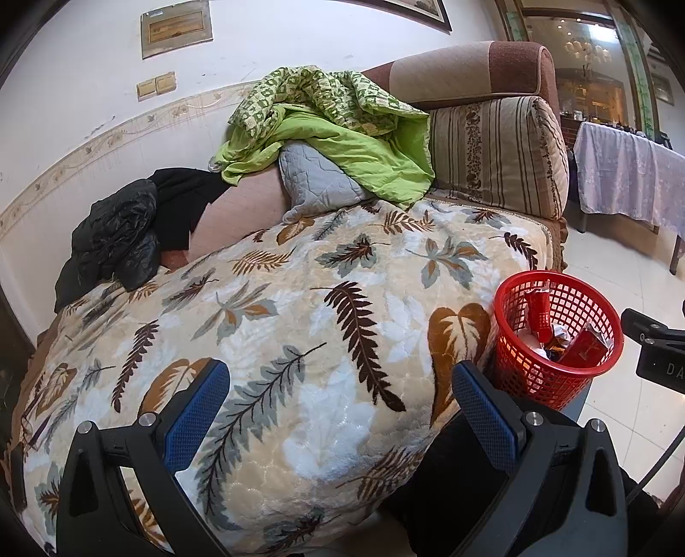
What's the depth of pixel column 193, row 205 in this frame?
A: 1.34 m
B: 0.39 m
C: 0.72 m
C

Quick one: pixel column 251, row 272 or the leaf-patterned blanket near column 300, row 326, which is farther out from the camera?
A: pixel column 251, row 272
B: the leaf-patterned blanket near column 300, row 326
A

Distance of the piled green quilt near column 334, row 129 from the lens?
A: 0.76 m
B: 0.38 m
A

